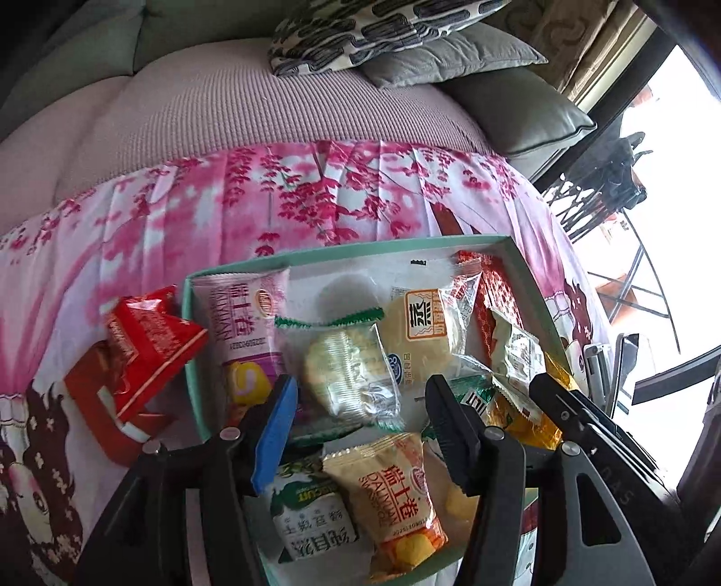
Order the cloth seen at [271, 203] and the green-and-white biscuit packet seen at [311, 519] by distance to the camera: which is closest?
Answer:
the green-and-white biscuit packet
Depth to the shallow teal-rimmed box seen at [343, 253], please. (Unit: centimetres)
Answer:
approx. 19 centimetres
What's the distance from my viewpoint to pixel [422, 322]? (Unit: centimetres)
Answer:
approx. 16 centimetres
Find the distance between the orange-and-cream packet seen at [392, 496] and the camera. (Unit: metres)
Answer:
approx. 0.12 metres
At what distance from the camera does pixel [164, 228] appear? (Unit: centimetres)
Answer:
approx. 18 centimetres
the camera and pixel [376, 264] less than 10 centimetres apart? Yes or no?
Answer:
no
